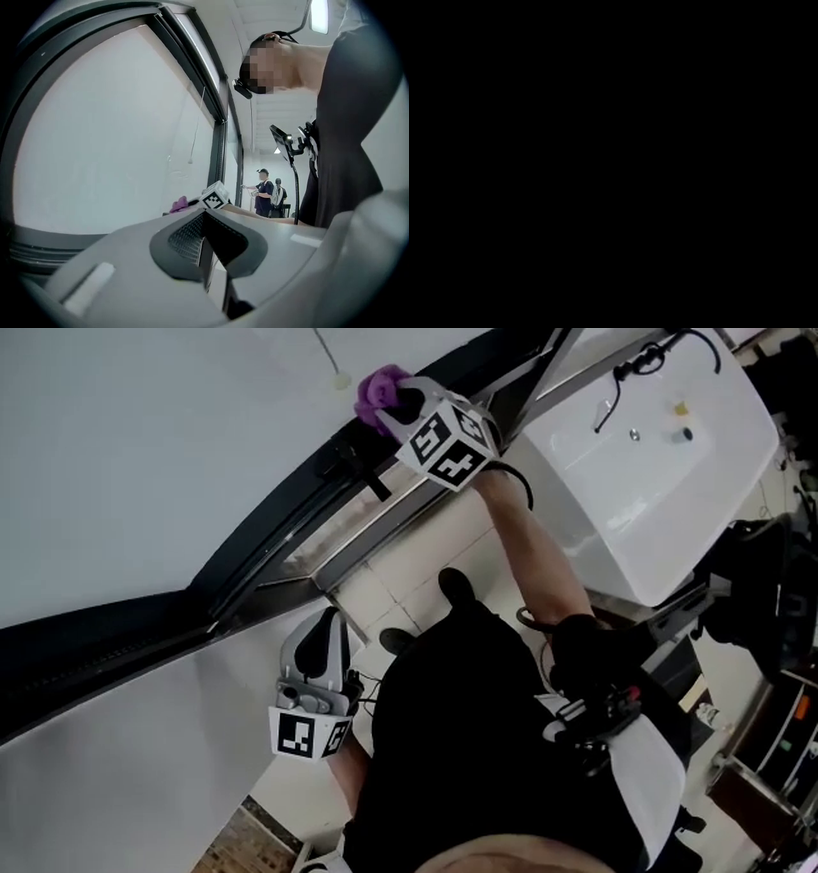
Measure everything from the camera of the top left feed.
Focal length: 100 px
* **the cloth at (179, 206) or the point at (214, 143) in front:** The cloth at (179, 206)
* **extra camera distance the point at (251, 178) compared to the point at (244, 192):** 0.57 meters
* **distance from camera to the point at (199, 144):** 0.62 meters
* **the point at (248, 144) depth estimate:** 3.71 meters
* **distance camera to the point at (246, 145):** 3.79 meters
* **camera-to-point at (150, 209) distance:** 0.29 meters
